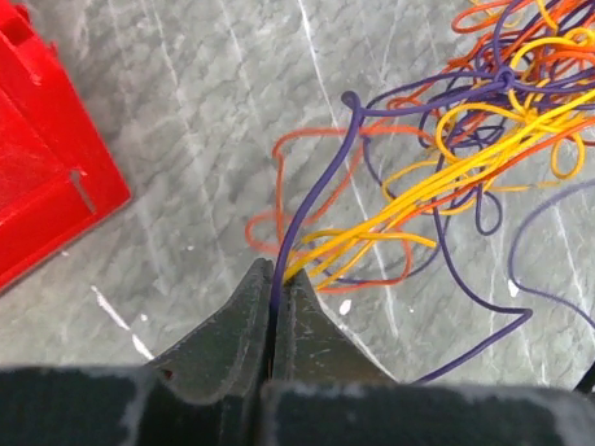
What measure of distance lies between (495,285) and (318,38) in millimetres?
167

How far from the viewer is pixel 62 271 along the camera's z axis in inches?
9.29

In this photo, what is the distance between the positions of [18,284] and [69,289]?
19 mm

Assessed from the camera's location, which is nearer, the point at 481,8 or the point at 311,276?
the point at 311,276

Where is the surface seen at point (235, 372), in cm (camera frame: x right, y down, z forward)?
(-0.9, 2.1, 7.9)

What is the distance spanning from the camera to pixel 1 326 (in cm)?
22.6

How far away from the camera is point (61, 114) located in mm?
179

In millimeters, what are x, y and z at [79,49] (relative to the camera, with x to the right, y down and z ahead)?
(-96, -77, 246)

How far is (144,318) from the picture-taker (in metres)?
0.246

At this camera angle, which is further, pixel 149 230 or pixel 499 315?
pixel 499 315

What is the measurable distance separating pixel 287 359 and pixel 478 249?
25.0 centimetres

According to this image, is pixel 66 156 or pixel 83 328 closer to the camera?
pixel 66 156

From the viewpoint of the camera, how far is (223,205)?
0.862 ft

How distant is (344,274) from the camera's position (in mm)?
280

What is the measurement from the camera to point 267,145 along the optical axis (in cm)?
27.3

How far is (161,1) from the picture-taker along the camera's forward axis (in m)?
0.261

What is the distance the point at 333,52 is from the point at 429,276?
12.9 cm
